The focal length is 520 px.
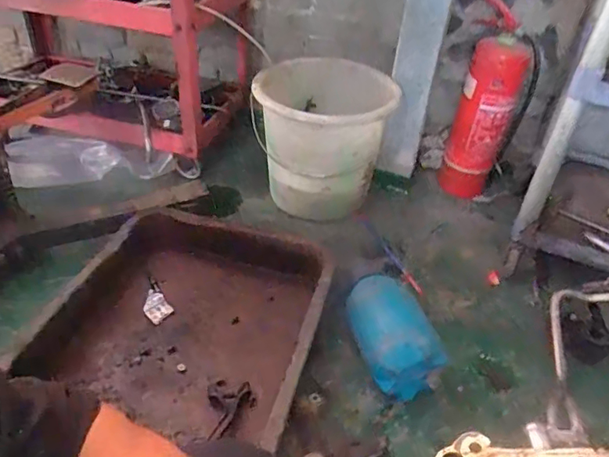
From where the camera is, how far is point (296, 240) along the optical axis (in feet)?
3.404

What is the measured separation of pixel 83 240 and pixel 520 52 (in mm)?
988

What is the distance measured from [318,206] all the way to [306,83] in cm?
28.2

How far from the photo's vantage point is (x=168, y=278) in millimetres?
1010

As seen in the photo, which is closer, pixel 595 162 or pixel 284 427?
pixel 284 427

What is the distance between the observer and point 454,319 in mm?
1029

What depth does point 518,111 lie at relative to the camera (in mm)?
1192

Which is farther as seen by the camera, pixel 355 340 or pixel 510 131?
pixel 510 131

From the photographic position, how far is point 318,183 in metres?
1.149

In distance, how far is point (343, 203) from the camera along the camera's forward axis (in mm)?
1189

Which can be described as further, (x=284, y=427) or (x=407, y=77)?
(x=407, y=77)

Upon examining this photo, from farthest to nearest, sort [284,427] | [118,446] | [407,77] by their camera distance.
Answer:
[407,77] > [284,427] > [118,446]

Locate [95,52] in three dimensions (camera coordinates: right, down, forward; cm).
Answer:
(-54.3, -45.8, 133.6)

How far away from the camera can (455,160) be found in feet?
4.180

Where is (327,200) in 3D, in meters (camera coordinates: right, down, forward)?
(0.053, -0.063, 1.176)

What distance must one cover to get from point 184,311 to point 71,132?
58.5 cm

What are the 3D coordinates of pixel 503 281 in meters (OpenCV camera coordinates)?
(0.426, 0.113, 1.103)

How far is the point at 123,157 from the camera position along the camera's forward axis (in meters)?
1.254

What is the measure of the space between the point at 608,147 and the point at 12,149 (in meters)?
1.494

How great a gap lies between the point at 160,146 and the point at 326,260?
51.9 cm

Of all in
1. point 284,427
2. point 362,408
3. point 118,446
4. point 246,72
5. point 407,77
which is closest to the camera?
point 118,446

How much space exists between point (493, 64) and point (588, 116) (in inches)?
11.99

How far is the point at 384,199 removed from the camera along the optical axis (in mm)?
1299
